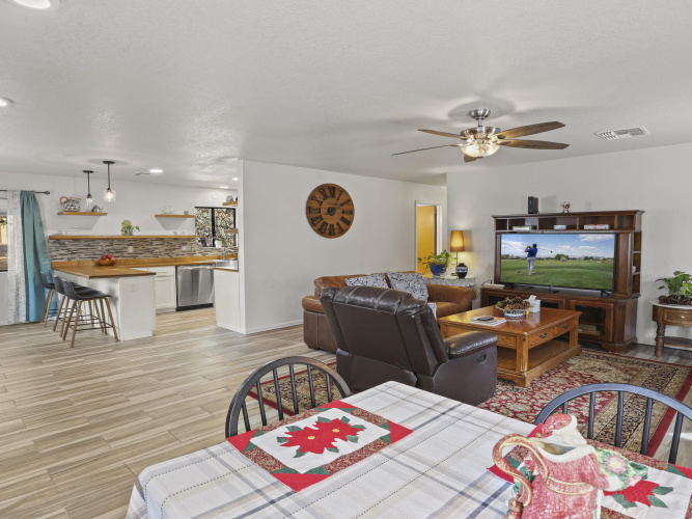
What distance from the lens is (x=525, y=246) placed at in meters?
5.77

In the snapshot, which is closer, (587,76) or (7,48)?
(7,48)

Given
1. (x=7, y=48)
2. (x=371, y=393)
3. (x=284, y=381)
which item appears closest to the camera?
(x=371, y=393)

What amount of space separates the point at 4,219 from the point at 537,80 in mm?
7383

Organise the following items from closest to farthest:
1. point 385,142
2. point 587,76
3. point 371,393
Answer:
point 371,393 < point 587,76 < point 385,142

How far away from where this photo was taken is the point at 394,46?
2346 mm

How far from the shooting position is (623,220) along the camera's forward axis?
17.3ft

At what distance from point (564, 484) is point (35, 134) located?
16.1ft

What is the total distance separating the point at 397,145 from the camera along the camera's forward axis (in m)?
4.88

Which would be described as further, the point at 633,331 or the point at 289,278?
the point at 289,278

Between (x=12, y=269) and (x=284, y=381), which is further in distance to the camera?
(x=12, y=269)

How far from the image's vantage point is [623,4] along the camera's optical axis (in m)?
1.95

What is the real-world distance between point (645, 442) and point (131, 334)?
567 cm

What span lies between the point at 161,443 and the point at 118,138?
2974 mm

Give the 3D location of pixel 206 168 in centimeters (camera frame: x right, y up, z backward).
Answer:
(-195, 127, -628)

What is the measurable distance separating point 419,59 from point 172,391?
3.13 metres

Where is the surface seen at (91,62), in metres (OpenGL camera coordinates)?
(-1.42, 1.10, -2.49)

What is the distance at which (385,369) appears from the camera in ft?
10.5

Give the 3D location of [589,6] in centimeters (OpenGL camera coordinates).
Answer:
(106, 110, -196)

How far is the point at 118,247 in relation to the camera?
7.73m

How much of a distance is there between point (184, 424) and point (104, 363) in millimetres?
1991

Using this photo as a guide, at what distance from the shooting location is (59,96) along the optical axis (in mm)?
3040

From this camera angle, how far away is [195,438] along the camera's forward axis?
9.34 feet
